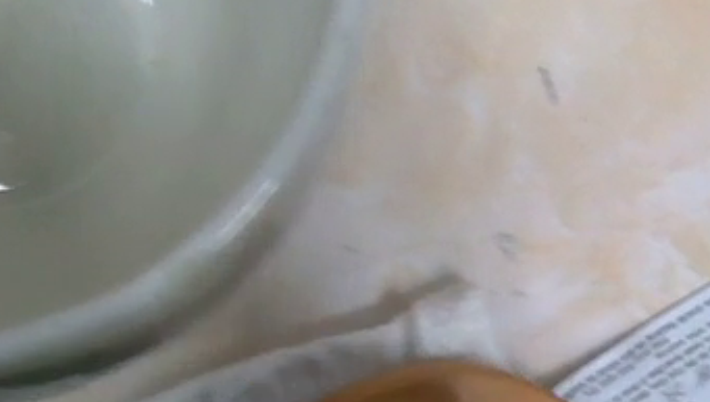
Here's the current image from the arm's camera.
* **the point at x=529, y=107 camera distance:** 174 millimetres
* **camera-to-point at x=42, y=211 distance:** 148 millimetres
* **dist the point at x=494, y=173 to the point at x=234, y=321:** 56 millimetres
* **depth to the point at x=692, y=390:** 184 millimetres
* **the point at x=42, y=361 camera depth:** 68 millimetres
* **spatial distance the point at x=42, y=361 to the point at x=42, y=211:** 85 millimetres
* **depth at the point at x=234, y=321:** 158 millimetres
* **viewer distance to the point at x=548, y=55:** 175 millimetres
